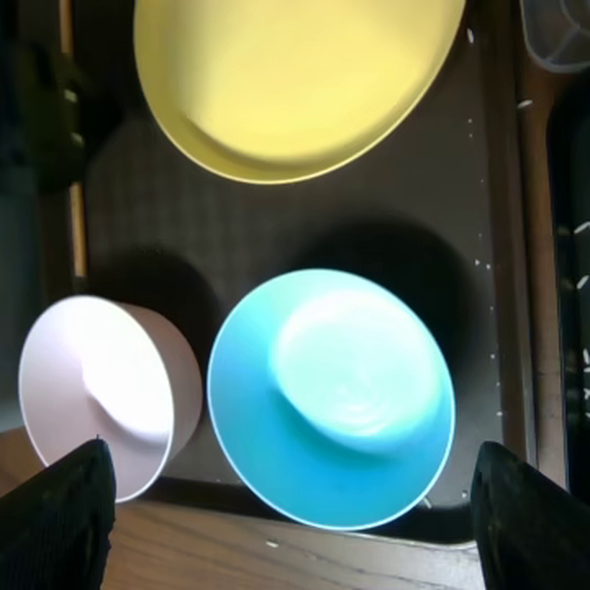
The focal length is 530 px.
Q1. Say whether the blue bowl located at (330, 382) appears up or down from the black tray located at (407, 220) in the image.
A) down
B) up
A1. A)

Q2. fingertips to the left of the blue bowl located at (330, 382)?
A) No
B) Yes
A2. B)

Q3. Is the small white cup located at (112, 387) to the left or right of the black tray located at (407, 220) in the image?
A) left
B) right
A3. A)

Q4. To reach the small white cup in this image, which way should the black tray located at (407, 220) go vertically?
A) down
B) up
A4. A)

